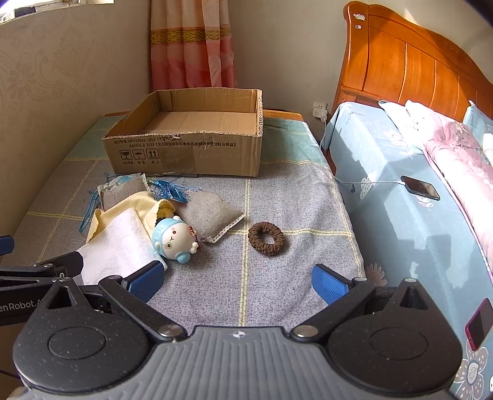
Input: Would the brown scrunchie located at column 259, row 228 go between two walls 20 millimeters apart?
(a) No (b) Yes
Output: (a) No
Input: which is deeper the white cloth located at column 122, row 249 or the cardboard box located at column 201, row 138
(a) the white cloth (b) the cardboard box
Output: (b) the cardboard box
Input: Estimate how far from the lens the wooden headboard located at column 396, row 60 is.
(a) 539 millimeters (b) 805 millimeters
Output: (b) 805 millimeters
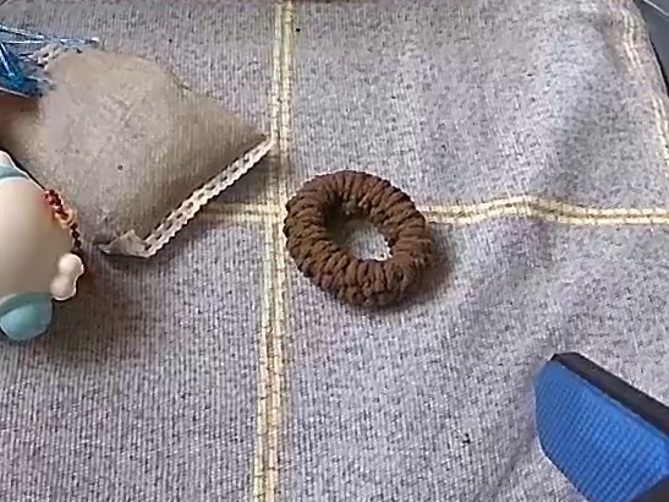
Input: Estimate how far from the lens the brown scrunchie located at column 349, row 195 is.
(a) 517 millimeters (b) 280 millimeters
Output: (b) 280 millimeters
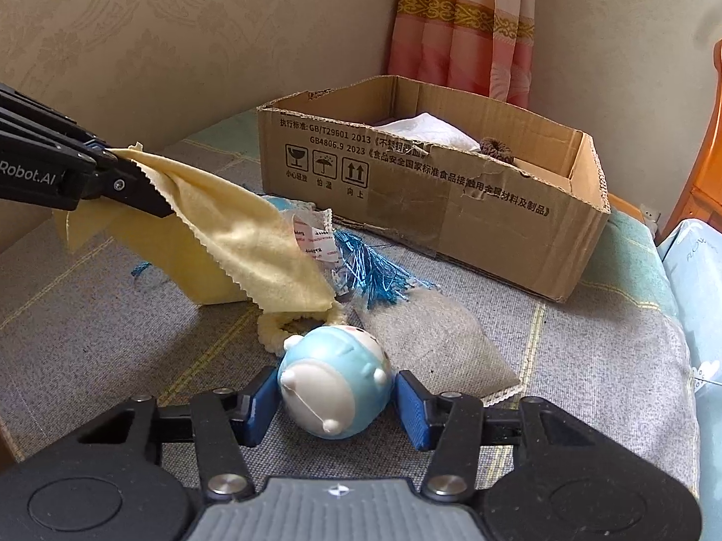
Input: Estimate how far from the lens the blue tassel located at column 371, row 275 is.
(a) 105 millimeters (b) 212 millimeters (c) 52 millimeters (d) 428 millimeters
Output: (b) 212 millimeters
